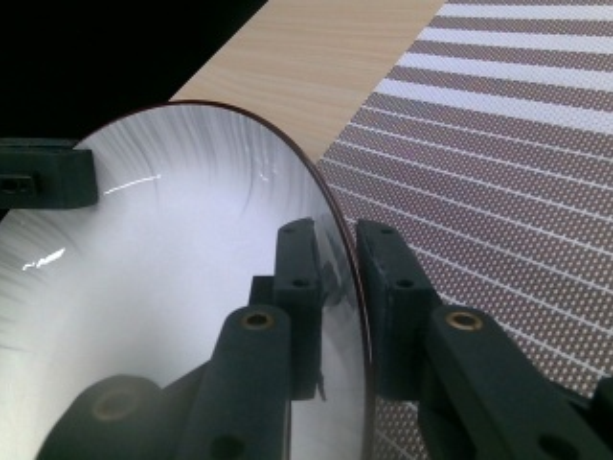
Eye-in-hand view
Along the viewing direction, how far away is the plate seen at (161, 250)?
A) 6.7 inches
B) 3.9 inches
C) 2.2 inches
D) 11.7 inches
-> A
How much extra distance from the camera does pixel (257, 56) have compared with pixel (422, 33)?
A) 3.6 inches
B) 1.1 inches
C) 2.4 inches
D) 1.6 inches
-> C
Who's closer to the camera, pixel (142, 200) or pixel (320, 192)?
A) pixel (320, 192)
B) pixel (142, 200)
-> A
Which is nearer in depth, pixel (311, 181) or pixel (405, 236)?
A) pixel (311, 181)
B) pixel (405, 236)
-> A
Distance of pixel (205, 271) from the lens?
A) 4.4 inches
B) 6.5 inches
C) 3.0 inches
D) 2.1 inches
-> B
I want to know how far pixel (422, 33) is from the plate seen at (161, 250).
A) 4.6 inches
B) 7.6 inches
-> B
